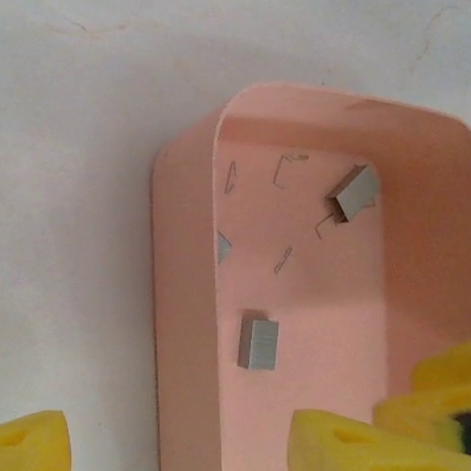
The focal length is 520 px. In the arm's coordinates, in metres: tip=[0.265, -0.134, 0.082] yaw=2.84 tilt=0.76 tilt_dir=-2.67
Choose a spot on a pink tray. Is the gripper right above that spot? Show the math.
Pink tray: pixel (368, 296)
Spot straight below the gripper: (51, 377)
Error right in the image ≈ 0.139 m
Error up in the image ≈ 0.017 m
Image right, in the arm's axes = (cos(yaw), sin(yaw)) = (cos(2.84), sin(2.84)) = (-0.955, 0.297)
Image up, in the arm's axes = (-sin(yaw), cos(yaw)) = (-0.297, -0.955)
Move = error right × image right + error up × image up = 0.139 × (-0.955, 0.297) + 0.017 × (-0.297, -0.955) = (-0.138, 0.025) m
Goal = tip + move = (0.265, -0.134) + (-0.138, 0.025) = (0.127, -0.109) m
Distance to move = √((-0.138)² + 0.025²) = 0.140 m
Lined up (within 0.02 m)? 0.140 ≥ 0.02, so no
